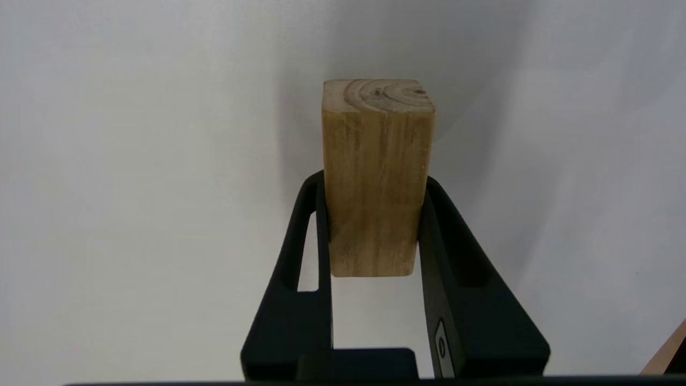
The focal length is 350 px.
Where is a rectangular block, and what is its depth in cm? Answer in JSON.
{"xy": [377, 110], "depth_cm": 8.6}
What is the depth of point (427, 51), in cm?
11.2
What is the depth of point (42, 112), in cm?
12.6
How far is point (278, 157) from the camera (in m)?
0.13
